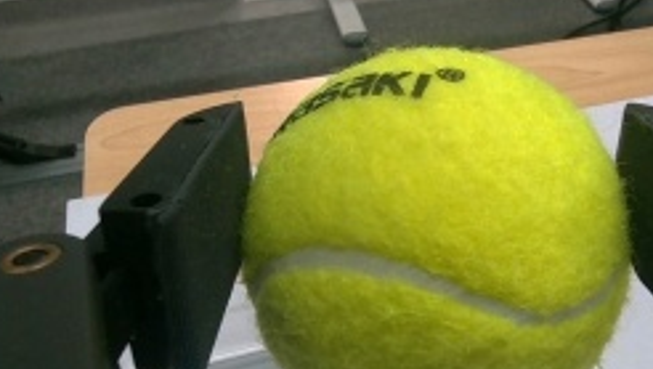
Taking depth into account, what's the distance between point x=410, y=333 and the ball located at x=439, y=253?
approximately 1.2 cm

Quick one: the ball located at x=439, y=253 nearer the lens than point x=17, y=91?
yes

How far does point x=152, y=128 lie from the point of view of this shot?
approximately 40.3 cm

